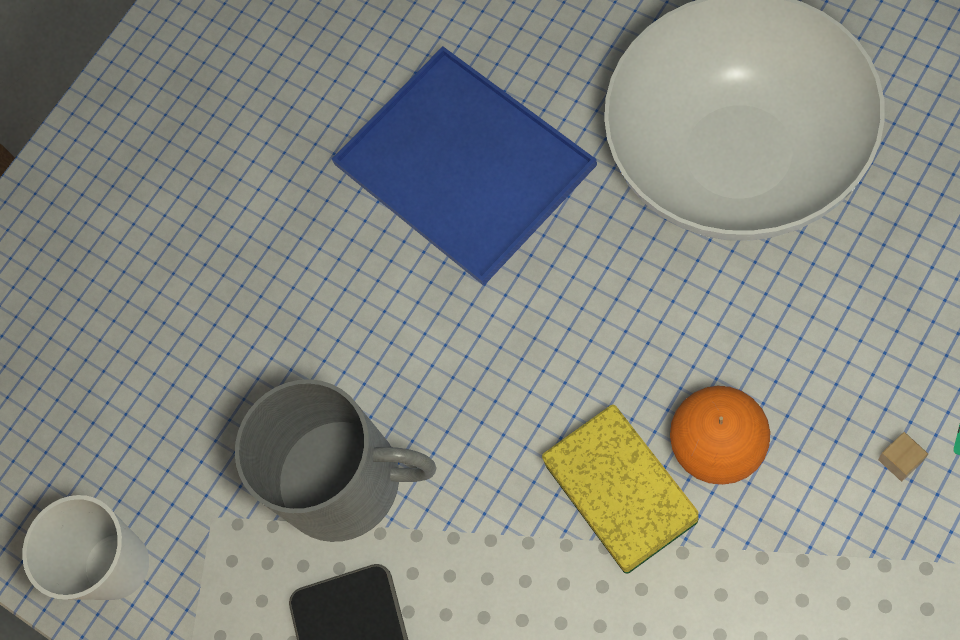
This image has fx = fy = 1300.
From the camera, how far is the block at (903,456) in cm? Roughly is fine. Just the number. 88
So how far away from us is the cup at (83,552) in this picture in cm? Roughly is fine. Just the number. 95
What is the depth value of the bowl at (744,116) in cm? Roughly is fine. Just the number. 100
